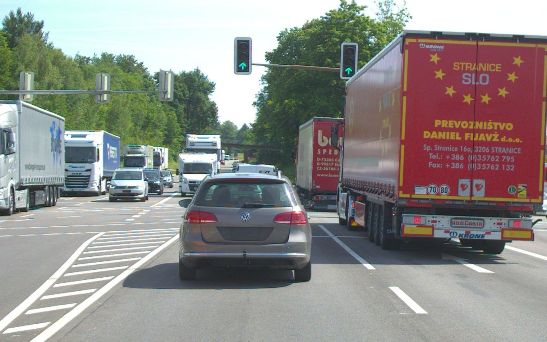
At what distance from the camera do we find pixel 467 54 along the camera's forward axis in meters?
21.0

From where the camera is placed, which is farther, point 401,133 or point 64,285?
point 401,133

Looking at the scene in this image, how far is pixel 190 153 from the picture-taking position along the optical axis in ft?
241

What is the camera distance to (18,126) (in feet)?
139

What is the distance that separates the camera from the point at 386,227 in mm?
25713

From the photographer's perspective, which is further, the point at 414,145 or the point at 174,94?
the point at 174,94

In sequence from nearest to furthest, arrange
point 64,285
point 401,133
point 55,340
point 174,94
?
point 55,340 < point 64,285 < point 401,133 < point 174,94

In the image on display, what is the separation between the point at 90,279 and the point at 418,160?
6482 millimetres

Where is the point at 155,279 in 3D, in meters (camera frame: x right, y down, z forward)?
(-1.61, 1.48, 16.83)

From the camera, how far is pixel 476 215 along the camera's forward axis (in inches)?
971

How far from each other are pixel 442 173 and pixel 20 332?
36.1ft

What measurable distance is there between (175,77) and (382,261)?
36097 millimetres

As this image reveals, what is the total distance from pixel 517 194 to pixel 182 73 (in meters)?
36.1

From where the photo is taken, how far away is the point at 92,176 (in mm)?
74606

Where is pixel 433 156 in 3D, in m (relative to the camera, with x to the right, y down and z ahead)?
(2.74, -0.24, 21.03)

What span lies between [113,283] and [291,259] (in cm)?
255

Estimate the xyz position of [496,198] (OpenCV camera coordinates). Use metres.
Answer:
(3.81, 0.47, 21.02)

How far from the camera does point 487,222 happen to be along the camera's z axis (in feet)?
70.0

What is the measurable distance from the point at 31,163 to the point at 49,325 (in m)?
33.0

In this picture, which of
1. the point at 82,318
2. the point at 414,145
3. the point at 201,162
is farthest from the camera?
the point at 201,162

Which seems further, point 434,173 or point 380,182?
point 380,182

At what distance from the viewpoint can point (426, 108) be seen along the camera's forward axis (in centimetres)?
2101

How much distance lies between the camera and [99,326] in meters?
11.9
